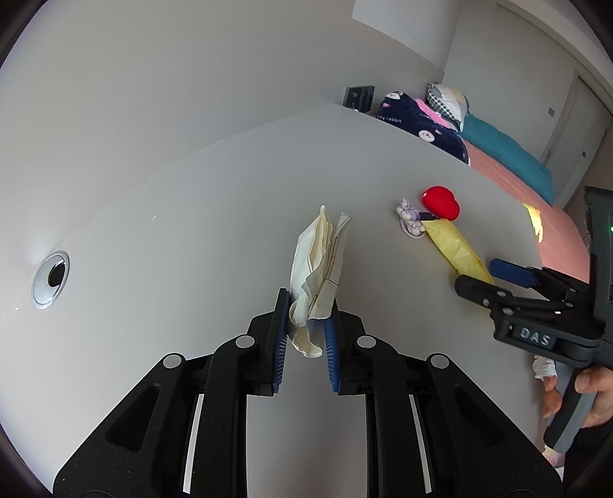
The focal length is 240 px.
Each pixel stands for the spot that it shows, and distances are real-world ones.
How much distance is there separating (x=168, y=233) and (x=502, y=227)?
1.364 feet

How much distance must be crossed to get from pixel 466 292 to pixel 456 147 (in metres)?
0.55

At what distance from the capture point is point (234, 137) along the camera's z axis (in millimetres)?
299

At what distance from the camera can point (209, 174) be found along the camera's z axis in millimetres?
236

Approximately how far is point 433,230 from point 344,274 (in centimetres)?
10.2

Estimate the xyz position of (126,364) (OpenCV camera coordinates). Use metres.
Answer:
(-0.118, 0.078, 0.105)

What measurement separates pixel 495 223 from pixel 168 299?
1.297 feet

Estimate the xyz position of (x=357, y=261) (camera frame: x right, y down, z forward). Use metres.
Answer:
(0.040, 0.013, 0.187)

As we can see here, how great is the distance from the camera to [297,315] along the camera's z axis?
0.10m

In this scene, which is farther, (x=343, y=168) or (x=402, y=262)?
(x=343, y=168)

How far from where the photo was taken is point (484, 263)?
207 mm

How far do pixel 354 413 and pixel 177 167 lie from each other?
0.29 meters

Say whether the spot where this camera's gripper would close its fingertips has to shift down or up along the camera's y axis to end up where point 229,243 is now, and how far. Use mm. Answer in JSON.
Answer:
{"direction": "up", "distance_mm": 36}

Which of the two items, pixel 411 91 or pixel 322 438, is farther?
pixel 411 91

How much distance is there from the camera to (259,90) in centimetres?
28.6

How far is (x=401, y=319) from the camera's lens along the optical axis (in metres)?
0.16

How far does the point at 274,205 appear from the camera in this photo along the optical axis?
21.6 centimetres

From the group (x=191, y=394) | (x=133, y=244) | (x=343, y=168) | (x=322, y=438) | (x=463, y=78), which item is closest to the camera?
(x=191, y=394)

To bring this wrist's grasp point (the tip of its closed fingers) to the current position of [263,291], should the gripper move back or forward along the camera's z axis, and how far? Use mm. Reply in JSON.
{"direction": "forward", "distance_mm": 28}

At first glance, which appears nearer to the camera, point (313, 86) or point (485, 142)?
point (313, 86)

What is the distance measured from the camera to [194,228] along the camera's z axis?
185mm

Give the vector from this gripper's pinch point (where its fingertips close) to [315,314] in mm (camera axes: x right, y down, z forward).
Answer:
(3, -6, -36)

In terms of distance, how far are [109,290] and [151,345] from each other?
6.3cm

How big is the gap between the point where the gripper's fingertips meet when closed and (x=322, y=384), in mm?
50

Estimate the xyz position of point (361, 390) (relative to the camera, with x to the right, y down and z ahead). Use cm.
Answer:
(1.8, 4.8, 6.6)

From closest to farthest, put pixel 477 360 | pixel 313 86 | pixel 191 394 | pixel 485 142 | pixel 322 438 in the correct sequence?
pixel 191 394 → pixel 322 438 → pixel 477 360 → pixel 313 86 → pixel 485 142

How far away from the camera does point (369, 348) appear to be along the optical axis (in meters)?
0.07
